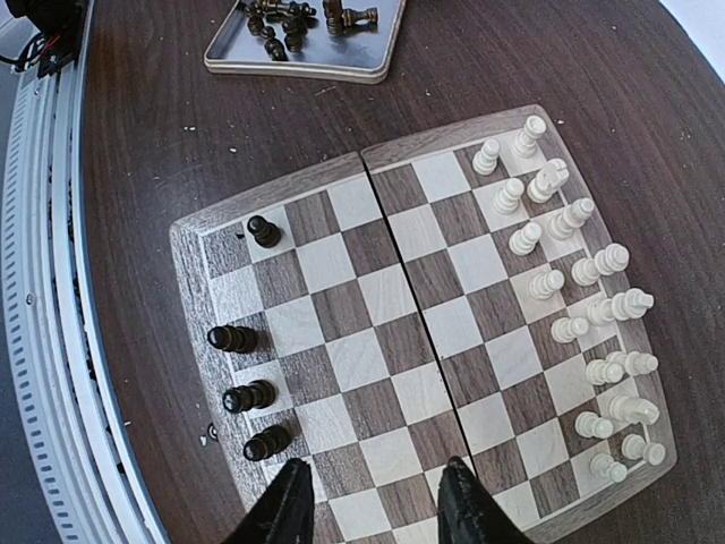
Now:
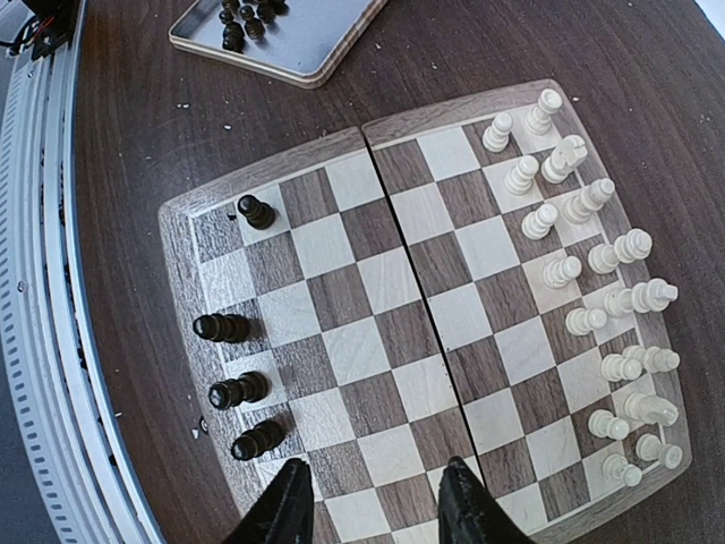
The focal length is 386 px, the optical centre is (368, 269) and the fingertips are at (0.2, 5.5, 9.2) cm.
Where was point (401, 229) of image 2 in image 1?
[398, 247]
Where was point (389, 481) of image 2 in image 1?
[389, 481]
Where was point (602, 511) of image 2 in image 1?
[591, 508]
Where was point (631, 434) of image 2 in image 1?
[616, 434]
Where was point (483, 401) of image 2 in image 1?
[475, 405]
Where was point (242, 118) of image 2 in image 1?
[247, 141]
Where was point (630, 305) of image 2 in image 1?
[611, 314]
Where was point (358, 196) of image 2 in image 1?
[358, 216]
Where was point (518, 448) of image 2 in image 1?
[509, 448]
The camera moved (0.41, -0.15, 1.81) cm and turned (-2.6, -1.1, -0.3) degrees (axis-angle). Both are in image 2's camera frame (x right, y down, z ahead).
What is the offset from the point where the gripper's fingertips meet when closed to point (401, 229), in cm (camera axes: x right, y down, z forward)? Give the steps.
In image 1: (398, 247)
Lens distortion: small
Corrected for the turn = (398, 247) rotated by (2.6, 1.1, 0.3) degrees = (406, 229)
Shift in x = 406 − 401 = 5 px, too small to triangulate
Depth ≈ 21.2 cm
Right of the camera = (x − centre x) × depth ÷ focal length = (401 − 368) × 21.2 ÷ 386 = 1.8 cm
Down from the camera = (y − centre y) × depth ÷ focal length = (229 − 269) × 21.2 ÷ 386 = -2.2 cm
From the fingertips = (right, down, depth) − fingertips = (1.8, -2.2, 21.2) − (0.2, 5.5, 9.2) = (1.6, -7.7, 12.0) cm
Between the fingers? no
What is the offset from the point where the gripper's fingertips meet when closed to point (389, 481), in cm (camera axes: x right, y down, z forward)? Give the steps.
In image 1: (389, 481)
Lens distortion: large, but it has little effect on this depth
Corrected for the turn = (389, 481) rotated by (2.6, 1.1, 0.3) degrees = (395, 459)
Shift in y = 459 − 481 = -22 px
Pixels from centre = 459 − 269 = 190 px
Depth = (focal length × move down − pixels from centre × move ahead) ÷ shift = (386 × (-0.15) − 190 × 1.81) ÷ (-22) = (-57.9 − 343.9) ÷ (-22) = -401.8 ÷ (-22) = 18.3 cm
Right of the camera ≈ 1.1 cm
Down from the camera ≈ 11.2 cm
From the fingertips = (right, down, depth) − fingertips = (1.1, 11.2, 18.3) − (0.2, 5.5, 9.2) = (0.9, 5.7, 9.1) cm
Between the fingers? no
